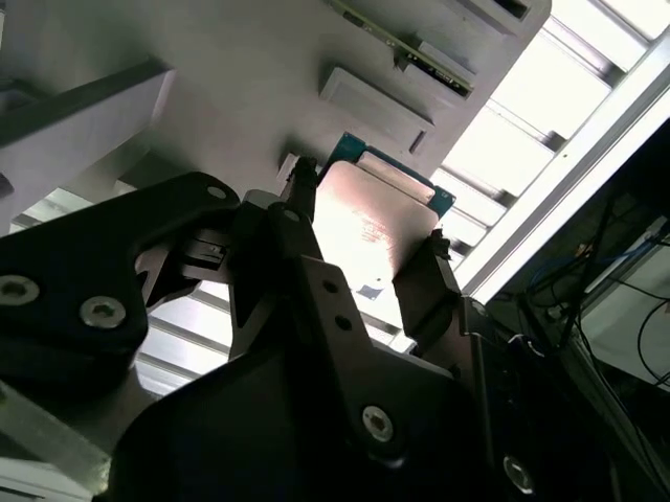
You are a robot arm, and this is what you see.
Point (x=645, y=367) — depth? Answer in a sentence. Point (x=645, y=367) lies at roughly 131.6 cm from the camera.
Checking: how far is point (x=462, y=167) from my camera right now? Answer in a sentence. The camera is separated from point (x=462, y=167) by 23.4 cm.
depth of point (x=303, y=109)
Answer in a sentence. Point (x=303, y=109) lies at roughly 21.1 cm from the camera.
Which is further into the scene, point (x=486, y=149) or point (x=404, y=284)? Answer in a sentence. Seen from the camera, of point (x=486, y=149) and point (x=404, y=284) the further one is point (x=486, y=149).
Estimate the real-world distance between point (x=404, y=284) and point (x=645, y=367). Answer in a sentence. Point (x=404, y=284) and point (x=645, y=367) sit about 156.5 cm from each other.
